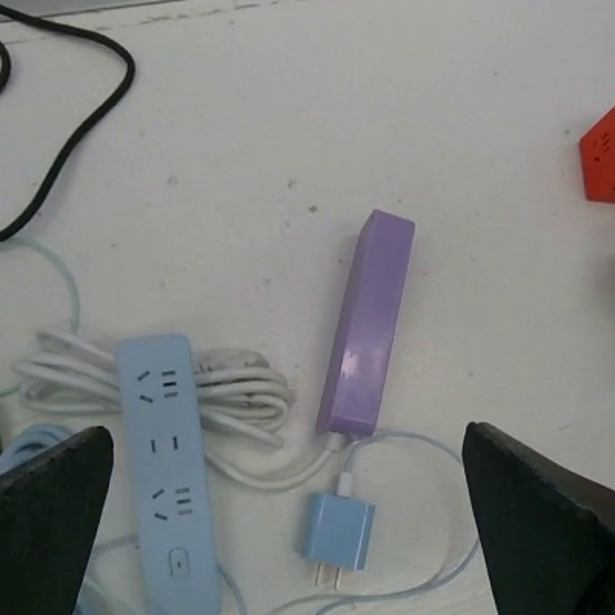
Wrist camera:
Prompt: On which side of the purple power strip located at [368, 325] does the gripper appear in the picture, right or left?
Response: left

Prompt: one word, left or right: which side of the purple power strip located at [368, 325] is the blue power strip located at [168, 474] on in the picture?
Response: left

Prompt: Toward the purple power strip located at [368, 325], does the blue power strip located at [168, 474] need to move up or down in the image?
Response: up

